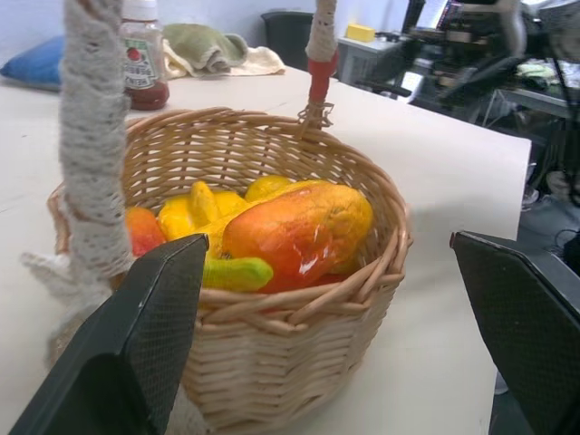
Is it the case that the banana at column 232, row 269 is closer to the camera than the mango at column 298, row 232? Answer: Yes.
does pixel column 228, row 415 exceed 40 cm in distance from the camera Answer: No.
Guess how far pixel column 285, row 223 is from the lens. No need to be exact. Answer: 0.19 m.
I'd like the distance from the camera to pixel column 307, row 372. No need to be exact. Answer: 0.17 m.
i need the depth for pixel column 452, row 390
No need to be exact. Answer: 0.23 m.
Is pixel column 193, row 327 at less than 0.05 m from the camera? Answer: No.
